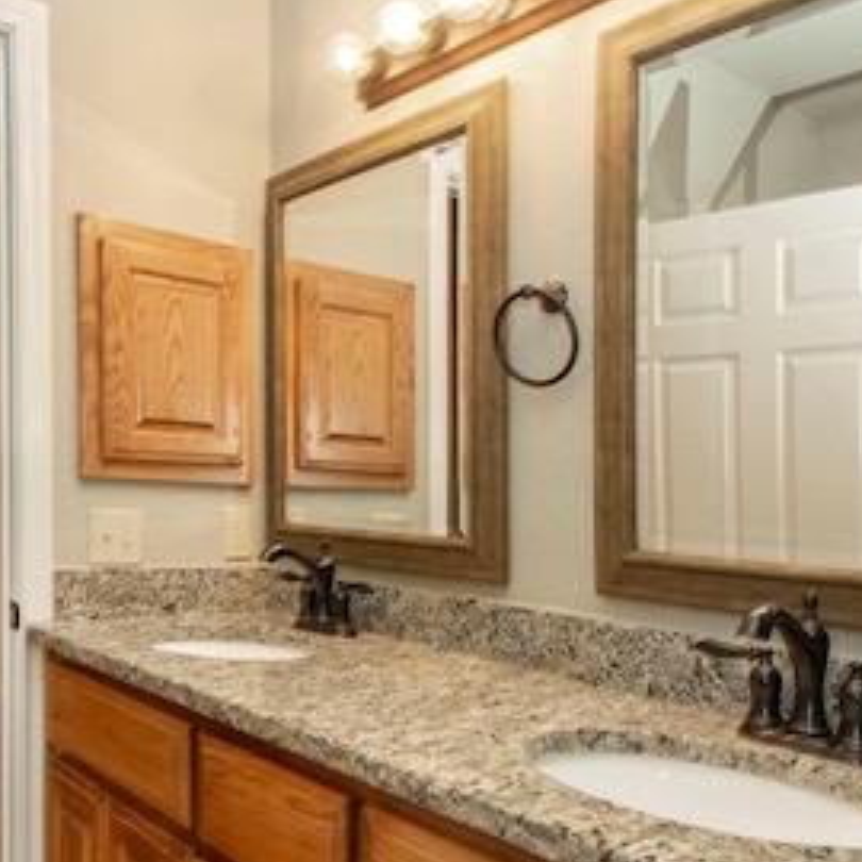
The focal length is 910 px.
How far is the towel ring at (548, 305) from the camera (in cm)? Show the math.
Opposite edges: (536, 283), (537, 389)
Physical size ≈ 16.6 cm
Size in the image = sqrt((537 - 536)^2 + (389 - 283)^2) = 106 px
Depth = focal length * physical size / size in the image = 910 * 16.6 / 106 = 142.5 cm
